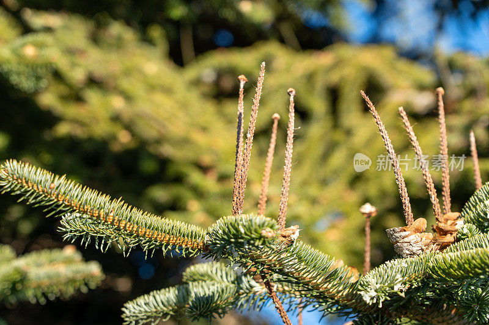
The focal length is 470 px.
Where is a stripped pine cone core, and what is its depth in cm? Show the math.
Location: (411, 238)
Opposite edges: (390, 239), (432, 237)
Size in the image = √((432 − 390)² + (239 − 237)²) = 42 px
Physical size ≈ 2.3 cm
Distance from the camera = focal length × physical size ÷ size in the image = 470 × 2.3 ÷ 42 = 25.7 cm
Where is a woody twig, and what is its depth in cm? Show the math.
Location: (287, 161)
Opposite edges: (281, 229), (293, 89)
Size in the image = √((293 − 281)² + (229 − 89)²) = 141 px
Physical size ≈ 7.7 cm
Distance from the camera = focal length × physical size ÷ size in the image = 470 × 7.7 ÷ 141 = 25.7 cm
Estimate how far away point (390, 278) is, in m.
0.24
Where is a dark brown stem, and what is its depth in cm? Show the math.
Location: (249, 139)
Opposite edges: (237, 213), (263, 62)
Size in the image = √((263 − 237)² + (213 − 62)²) = 153 px
Physical size ≈ 8.1 cm
Distance from the camera = focal length × physical size ÷ size in the image = 470 × 8.1 ÷ 153 = 24.9 cm
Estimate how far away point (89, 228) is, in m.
0.25
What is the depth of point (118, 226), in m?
0.25
